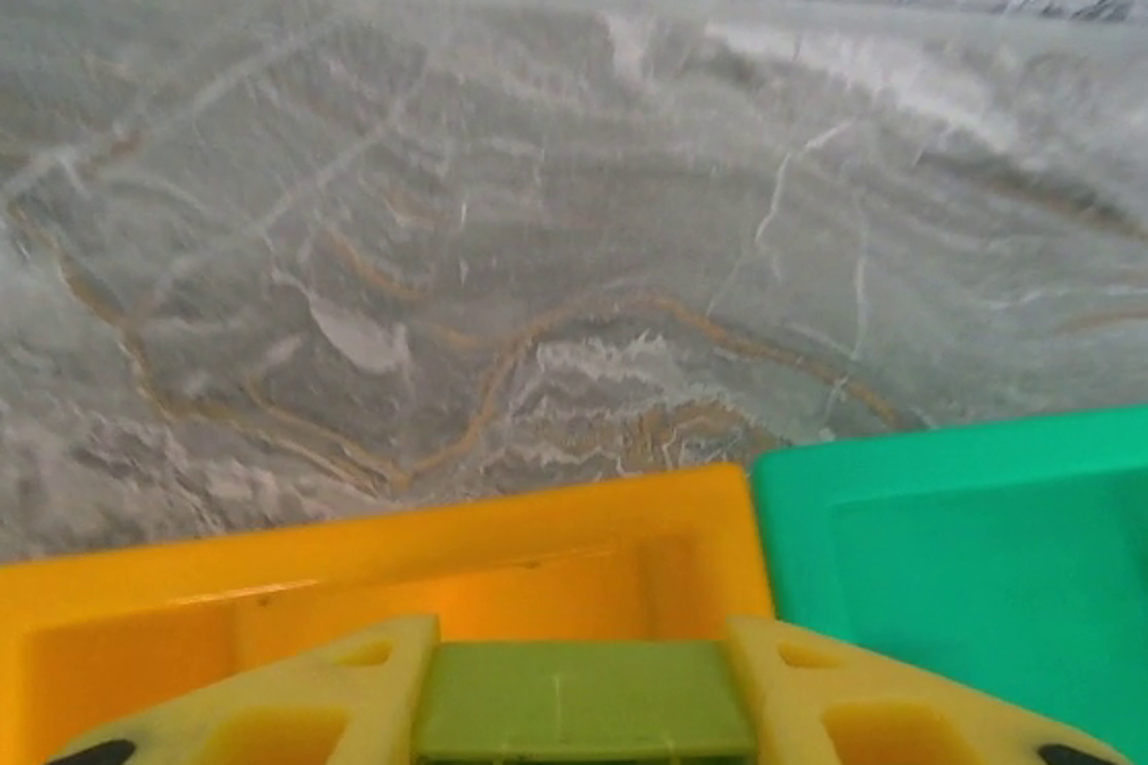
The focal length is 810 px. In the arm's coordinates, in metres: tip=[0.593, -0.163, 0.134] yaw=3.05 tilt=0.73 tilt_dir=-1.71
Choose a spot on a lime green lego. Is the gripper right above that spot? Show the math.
Lime green lego: at (582, 706)
Where the gripper would land: (582, 664)
Gap right in the picture ≈ -0.001 m
Gap up in the picture ≈ -0.002 m
Picture right, in the arm's axes = (cos(yaw), sin(yaw)) = (cos(3.05), sin(3.05)) = (-0.996, 0.091)
Picture up, in the arm's axes = (-sin(yaw), cos(yaw)) = (-0.091, -0.996)
Move = gap right × picture right + gap up × picture up = -0.001 × (-0.996, 0.091) + (-0.002) × (-0.091, -0.996) = (0.001, 0.002) m
Goal = tip + move = (0.593, -0.163) + (0.001, 0.002) = (0.594, -0.161) m
Length of the move = √(0.001² + 0.002²) = 0.002 m
Lined up (within 0.02 m)? 0.002 < 0.02, so yes
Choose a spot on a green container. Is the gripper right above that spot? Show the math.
Green container: at (994, 545)
Where the gripper would land: (582, 664)
Gap right in the picture ≈ 0.106 m
Gap up in the picture ≈ 0.019 m
Picture right, in the arm's axes = (cos(yaw), sin(yaw)) = (cos(3.05), sin(3.05)) = (-0.996, 0.091)
Picture up, in the arm's axes = (-sin(yaw), cos(yaw)) = (-0.091, -0.996)
Move = gap right × picture right + gap up × picture up = 0.106 × (-0.996, 0.091) + 0.019 × (-0.091, -0.996) = (-0.107, -0.009) m
Goal = tip + move = (0.593, -0.163) + (-0.107, -0.009) = (0.486, -0.172) m
Length of the move = √((-0.107)² + (-0.009)²) = 0.107 m
Lined up (within 0.02 m)? 0.107 ≥ 0.02, so no
